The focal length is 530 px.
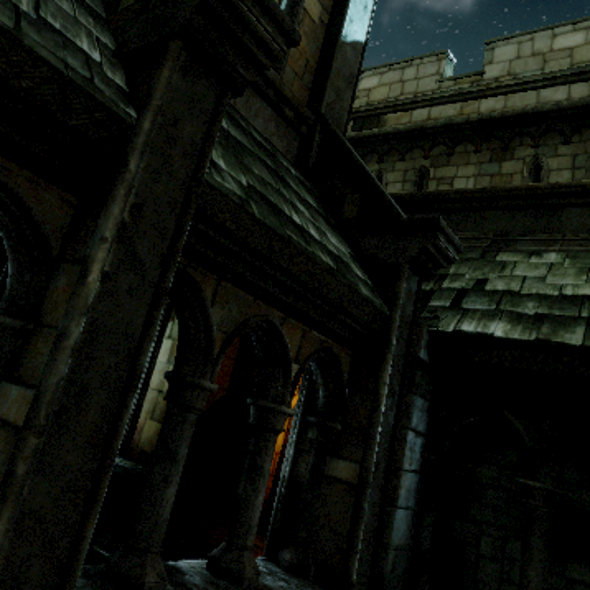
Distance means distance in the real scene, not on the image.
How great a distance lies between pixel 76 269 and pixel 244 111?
3572mm

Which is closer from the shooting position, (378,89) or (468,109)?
(468,109)

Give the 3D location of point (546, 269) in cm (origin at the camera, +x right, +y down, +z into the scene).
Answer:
(260, -30, 581)

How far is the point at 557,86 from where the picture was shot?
10.3 m

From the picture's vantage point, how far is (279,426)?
168 inches

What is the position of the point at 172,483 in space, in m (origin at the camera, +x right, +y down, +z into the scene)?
(-0.79, 1.17, 3.40)

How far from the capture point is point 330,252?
15.0 ft

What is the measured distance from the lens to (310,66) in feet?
21.2

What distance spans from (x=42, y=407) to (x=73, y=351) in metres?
0.25

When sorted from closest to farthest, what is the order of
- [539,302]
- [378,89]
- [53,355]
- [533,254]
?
[53,355]
[539,302]
[533,254]
[378,89]

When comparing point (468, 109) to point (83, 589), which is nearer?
point (83, 589)

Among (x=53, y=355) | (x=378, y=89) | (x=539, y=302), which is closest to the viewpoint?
(x=53, y=355)

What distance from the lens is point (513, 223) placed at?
6.81m

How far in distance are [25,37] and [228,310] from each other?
2.12 meters

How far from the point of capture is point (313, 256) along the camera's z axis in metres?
3.98

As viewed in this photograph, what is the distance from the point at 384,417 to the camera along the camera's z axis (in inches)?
195

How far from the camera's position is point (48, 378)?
7.13ft

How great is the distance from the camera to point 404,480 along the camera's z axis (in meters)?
5.05

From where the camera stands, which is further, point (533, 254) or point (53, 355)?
point (533, 254)

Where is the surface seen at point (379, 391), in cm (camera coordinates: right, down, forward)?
(72, 82, 486)

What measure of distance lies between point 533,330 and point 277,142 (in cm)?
323

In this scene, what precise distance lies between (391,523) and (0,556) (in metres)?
3.55

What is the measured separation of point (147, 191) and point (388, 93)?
439 inches
